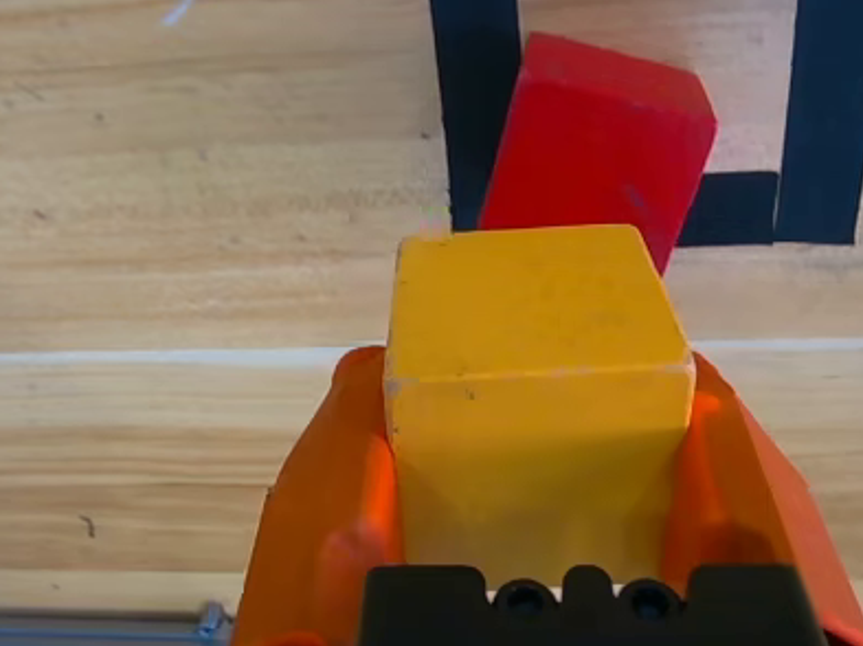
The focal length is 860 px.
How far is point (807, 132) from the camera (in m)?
0.20
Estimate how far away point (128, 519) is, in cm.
29.1
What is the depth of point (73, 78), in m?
0.21
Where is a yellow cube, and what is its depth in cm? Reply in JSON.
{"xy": [539, 361], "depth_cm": 11.5}
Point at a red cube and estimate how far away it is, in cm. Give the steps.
Position in the image: (598, 150)
Edges: (503, 127), (700, 179)
Size in pixels = sqrt((700 - 503)^2 + (179 - 127)^2) = 204 px
Actual size: about 4.1 cm
Distance from the camera = focal length * actual size / size in pixels = 860 * 4.1 / 204 = 17.3 cm
